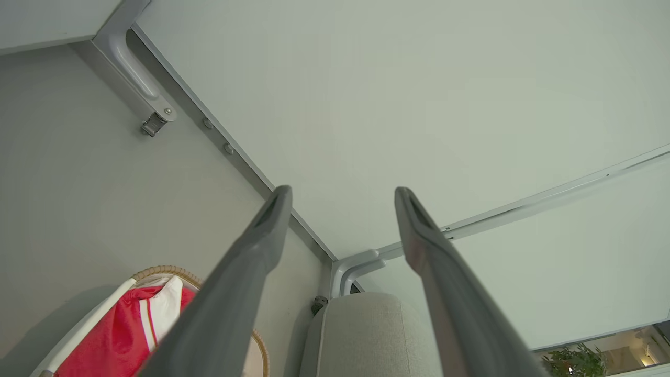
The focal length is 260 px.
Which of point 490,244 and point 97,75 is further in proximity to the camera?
point 490,244

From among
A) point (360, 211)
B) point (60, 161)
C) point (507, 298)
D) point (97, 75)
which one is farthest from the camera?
point (507, 298)

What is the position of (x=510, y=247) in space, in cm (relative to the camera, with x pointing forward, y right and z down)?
(89.0, 61.9, 24.4)

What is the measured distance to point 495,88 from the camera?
0.597 m

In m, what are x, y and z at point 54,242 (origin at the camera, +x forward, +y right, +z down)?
(0.374, -0.442, 0.099)

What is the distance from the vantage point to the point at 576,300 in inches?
40.26

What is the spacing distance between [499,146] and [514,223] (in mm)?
313

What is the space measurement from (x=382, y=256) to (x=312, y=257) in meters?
0.267

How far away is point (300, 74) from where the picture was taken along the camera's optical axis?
24.29 inches

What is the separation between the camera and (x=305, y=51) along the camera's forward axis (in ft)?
1.930

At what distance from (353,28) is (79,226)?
25.41 inches

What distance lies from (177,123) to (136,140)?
135 millimetres

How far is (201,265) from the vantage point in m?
0.579

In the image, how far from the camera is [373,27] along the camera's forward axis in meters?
0.550

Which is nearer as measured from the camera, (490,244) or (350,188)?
(350,188)

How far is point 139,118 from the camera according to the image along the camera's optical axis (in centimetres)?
58.4

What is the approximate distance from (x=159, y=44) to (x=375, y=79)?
53.1 centimetres

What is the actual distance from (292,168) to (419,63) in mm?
439

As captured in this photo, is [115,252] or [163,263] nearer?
[115,252]

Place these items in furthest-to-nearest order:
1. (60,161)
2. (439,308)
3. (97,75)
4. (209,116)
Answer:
(209,116) > (97,75) > (60,161) > (439,308)

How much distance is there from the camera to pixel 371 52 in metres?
0.579

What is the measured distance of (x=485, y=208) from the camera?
803 mm

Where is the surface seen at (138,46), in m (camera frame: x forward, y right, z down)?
(0.627, -0.503, -0.338)
